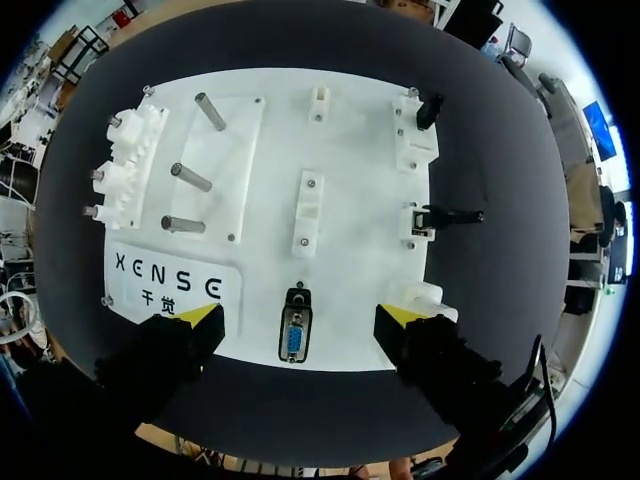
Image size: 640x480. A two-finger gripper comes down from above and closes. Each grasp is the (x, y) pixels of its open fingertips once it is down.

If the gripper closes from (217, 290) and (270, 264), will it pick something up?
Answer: No

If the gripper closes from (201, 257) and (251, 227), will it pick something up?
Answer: No

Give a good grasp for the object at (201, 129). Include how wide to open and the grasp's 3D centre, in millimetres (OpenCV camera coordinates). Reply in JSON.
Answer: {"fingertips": [[181, 160], [193, 262]], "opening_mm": 74, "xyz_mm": [-84, -17, 126]}

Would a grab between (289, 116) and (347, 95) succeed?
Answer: Yes

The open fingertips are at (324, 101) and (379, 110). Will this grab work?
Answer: No

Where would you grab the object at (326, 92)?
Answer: [[297, 100], [341, 109]]

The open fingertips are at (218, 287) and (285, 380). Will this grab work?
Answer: No

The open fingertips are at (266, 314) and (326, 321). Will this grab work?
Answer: Yes

